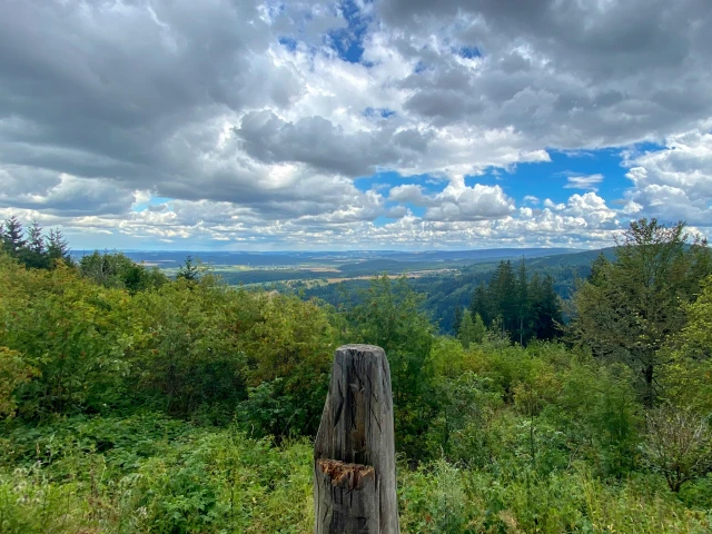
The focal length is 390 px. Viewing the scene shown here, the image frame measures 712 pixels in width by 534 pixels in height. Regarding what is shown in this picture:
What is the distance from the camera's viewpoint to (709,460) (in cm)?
615

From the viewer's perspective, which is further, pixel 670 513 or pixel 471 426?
pixel 471 426

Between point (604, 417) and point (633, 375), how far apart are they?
9.43 meters

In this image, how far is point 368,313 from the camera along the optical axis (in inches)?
350

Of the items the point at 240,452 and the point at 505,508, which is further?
the point at 240,452

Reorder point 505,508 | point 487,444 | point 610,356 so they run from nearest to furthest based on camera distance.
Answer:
point 505,508 → point 487,444 → point 610,356

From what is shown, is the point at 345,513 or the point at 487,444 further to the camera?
the point at 487,444

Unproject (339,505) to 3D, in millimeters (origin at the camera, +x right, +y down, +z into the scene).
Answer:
(-61, 1062, 1765)

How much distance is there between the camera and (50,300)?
31.3ft

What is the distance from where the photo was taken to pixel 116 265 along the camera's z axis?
106 ft

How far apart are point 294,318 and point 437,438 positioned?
4.88 m

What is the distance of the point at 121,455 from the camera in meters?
6.77

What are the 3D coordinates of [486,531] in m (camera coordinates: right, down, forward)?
(1.41, 2.83, 4.06)

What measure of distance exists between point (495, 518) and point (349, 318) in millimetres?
5592

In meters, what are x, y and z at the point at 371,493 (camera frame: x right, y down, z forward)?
(0.08, 1.00, 1.74)

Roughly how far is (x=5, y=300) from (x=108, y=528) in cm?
931

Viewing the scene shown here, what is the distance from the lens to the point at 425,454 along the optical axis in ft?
27.9

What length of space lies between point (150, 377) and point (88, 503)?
6.73 meters

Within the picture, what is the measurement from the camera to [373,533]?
1724 mm

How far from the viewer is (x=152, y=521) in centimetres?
464

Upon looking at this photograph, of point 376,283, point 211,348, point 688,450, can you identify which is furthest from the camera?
point 211,348

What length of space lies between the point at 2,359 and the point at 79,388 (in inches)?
68.4

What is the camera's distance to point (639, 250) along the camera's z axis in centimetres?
1638
